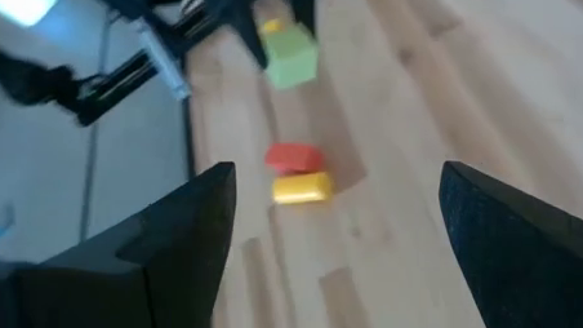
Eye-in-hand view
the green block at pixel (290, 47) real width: 3.5 cm
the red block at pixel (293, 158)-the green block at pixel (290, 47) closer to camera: the green block
